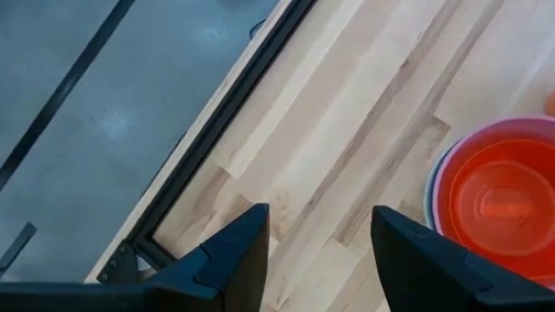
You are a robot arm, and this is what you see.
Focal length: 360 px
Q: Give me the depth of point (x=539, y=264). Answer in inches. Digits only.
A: 12.1
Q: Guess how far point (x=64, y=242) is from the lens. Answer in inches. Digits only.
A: 55.1
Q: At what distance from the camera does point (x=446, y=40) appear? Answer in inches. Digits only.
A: 16.5
